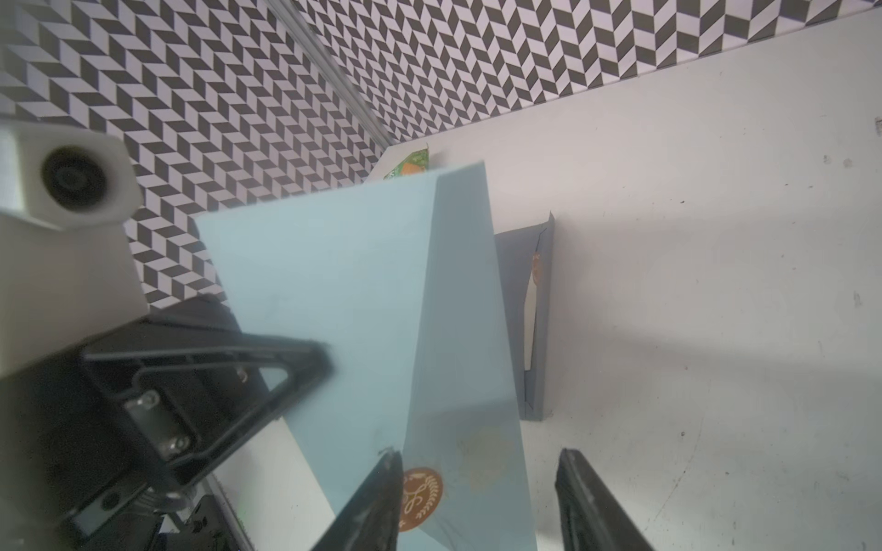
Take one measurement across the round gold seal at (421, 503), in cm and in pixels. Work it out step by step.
Physical size ~ 2.4 cm
Opposite edges: (419, 525), (425, 467)
Apparent size = sqrt((425 - 419)**2 + (525 - 467)**2) = 58 px
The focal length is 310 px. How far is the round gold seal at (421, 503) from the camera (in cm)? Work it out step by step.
Distance from the camera = focal length * physical size / apparent size = 310 * 2.4 / 58 = 12.8 cm
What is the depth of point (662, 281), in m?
0.266
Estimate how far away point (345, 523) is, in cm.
6.3
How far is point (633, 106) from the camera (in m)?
0.393
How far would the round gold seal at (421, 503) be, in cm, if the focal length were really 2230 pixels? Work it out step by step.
Distance from the camera = focal length * physical size / apparent size = 2230 * 2.4 / 58 = 92.3 cm
